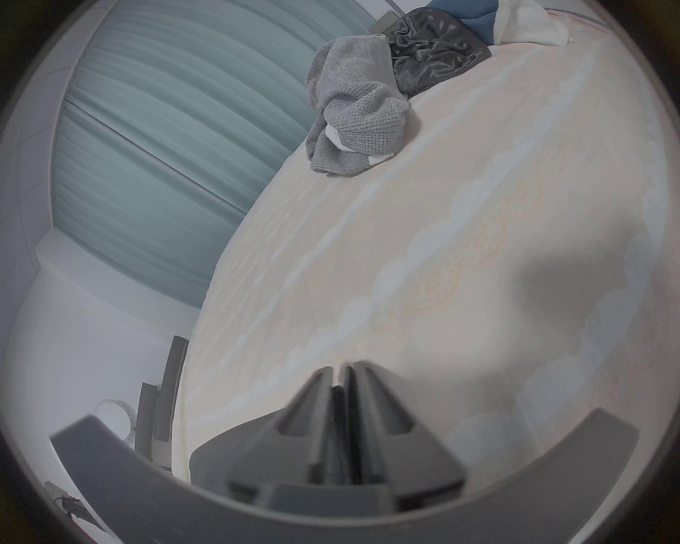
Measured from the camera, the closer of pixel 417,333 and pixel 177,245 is pixel 417,333.
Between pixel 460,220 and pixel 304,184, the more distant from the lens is pixel 304,184.
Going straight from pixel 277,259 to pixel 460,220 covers 0.198 meters.
